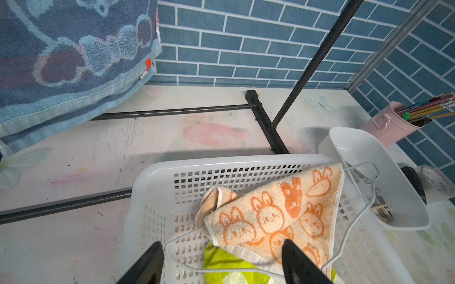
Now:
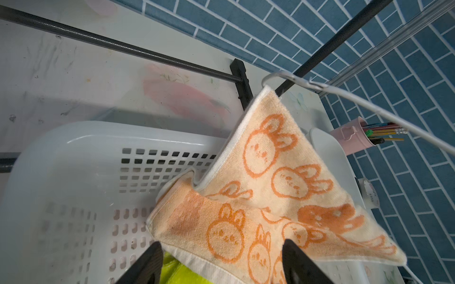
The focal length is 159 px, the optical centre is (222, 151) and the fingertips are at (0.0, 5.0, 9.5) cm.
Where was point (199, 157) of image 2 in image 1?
[219, 172]
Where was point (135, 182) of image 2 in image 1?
[184, 195]
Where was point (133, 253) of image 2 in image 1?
[188, 244]
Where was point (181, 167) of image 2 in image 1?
[210, 181]
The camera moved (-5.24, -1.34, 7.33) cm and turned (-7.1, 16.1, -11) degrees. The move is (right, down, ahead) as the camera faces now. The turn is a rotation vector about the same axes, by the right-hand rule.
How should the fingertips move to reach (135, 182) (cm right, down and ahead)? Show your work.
Same point in image 1: (184, 195)
Lens distortion: small, but non-square pixels can throw off triangulation
Estimated depth: about 16.8 cm
Right of the camera: about -9.2 cm
Down from the camera: about 3.0 cm
From the fingertips = (right, down, depth) - fingertips = (-9.2, 3.0, 16.8) - (0.0, 5.0, 9.5) = (-9.2, -2.0, 7.3) cm
Between the fingers? no
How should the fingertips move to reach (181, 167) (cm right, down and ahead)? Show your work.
Same point in image 1: (210, 181)
Lens distortion: small
Corrected for the turn = (210, 181) rotated by (7.1, -16.1, 11) degrees = (160, 155)
Disparity in x = 160 - 181 = -21 px
Pixels from centre = 160 - 222 = -62 px
Depth = (focal length * move right - pixels from centre * move ahead) / disparity = (159 * (-5.24) - (-62) * 7.33) / (-21) = (-833.16 - (-454.46)) / (-21) = -378.7 / (-21) = 18.0 cm
Right of the camera: about -4.6 cm
Down from the camera: about 1.6 cm
From the fingertips = (right, down, depth) - fingertips = (-4.6, 1.6, 18.0) - (0.0, 5.0, 9.5) = (-4.6, -3.4, 8.5) cm
Between the fingers? no
